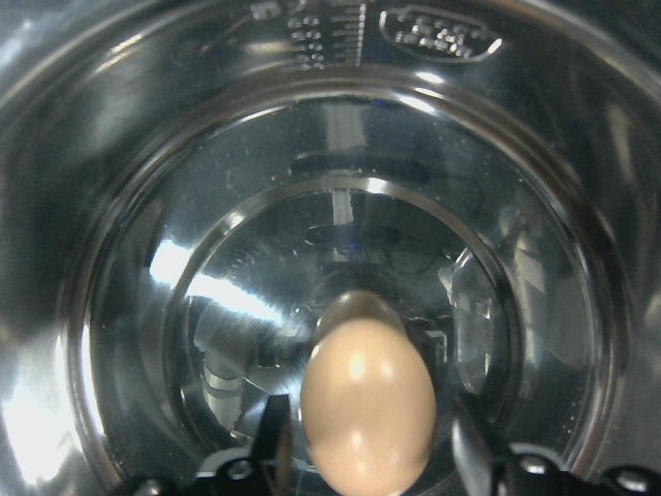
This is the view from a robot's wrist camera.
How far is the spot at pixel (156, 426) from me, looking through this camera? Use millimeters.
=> It's roughly 174 mm from the lens.
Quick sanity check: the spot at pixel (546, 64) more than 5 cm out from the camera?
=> yes
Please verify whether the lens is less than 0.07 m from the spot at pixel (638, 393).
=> no
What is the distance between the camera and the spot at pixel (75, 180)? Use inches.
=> About 5.5 in from the camera.
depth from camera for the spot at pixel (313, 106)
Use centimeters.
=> Maybe 15.0 cm.
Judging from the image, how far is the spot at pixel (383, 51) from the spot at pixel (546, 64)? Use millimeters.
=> Estimated: 41 mm.
